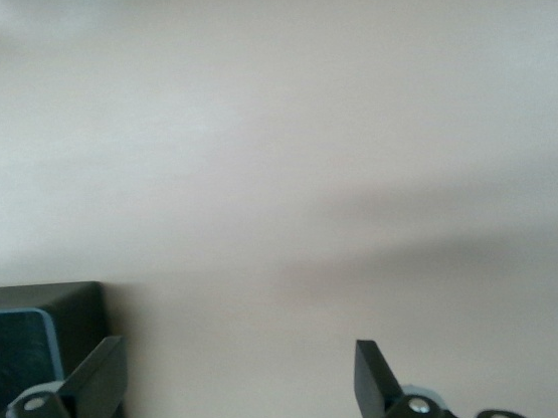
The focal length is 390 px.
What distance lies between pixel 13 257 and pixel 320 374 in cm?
38.7

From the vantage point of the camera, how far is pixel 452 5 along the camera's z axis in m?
0.37

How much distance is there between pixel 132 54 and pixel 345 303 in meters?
0.35

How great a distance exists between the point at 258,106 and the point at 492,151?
0.768ft

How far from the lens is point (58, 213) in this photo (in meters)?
0.44

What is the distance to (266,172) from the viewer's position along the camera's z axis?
1.339 feet

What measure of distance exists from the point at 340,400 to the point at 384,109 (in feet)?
1.04

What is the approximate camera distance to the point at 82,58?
41.6cm

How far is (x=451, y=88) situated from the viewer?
14.82 inches

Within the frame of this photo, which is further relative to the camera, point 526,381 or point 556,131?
point 526,381

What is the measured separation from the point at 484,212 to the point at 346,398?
0.812 ft

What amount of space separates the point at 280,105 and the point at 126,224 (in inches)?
8.53

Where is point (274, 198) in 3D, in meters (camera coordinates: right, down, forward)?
(-0.005, -0.011, 0.411)

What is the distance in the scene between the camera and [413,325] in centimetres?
41.2

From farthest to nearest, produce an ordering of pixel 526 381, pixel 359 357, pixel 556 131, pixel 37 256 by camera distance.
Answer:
pixel 37 256 → pixel 526 381 → pixel 556 131 → pixel 359 357

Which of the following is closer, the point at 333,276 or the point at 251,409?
the point at 333,276

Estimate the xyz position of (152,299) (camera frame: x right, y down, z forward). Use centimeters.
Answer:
(-14.6, 10.5, 44.5)

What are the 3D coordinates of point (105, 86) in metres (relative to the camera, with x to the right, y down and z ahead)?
(-0.190, -0.133, 0.417)

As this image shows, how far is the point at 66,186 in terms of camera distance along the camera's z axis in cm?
43.7

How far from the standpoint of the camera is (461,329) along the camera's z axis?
0.41 m

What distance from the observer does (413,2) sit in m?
0.37

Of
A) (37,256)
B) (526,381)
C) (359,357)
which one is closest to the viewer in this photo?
(359,357)

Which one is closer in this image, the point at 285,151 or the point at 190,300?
the point at 285,151
